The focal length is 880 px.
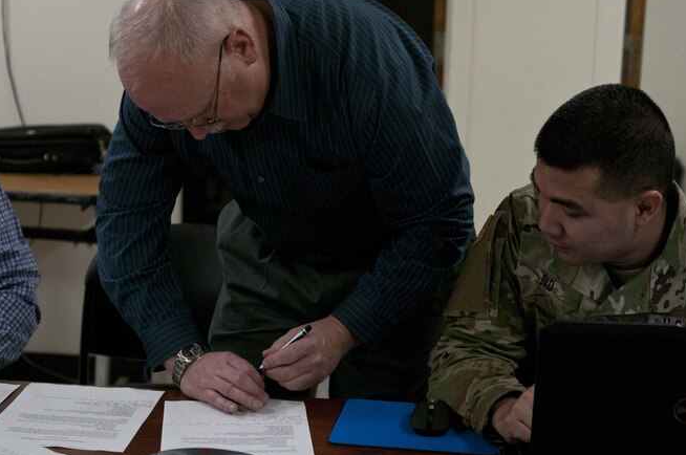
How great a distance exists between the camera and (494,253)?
1.49m

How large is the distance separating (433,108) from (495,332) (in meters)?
0.41

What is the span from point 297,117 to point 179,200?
1985mm

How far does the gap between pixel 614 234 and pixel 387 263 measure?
1.37ft

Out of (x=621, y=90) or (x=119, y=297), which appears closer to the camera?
(x=621, y=90)

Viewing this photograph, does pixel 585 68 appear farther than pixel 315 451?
Yes

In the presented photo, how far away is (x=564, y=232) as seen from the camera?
1344mm

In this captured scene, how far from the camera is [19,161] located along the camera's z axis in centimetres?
296

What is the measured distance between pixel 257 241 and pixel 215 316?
206 mm

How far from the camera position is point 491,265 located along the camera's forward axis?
1.49 meters

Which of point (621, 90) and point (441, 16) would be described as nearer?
point (621, 90)

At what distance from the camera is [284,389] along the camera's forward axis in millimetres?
1679

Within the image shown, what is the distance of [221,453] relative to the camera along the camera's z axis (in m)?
1.14

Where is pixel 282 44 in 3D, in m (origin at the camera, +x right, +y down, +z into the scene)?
(-0.10, -0.30, 1.46)

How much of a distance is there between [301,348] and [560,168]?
1.68 feet

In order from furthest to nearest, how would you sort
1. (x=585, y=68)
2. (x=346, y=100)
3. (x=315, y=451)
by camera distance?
(x=585, y=68) > (x=346, y=100) > (x=315, y=451)

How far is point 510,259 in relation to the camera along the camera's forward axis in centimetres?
148

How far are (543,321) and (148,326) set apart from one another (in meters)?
0.72

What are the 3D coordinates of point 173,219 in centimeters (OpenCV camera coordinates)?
(-64, -3, 333)

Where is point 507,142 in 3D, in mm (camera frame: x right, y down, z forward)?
(613, -319, 3282)

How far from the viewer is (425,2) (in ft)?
15.9

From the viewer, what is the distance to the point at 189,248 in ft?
6.35

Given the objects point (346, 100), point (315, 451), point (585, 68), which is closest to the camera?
point (315, 451)
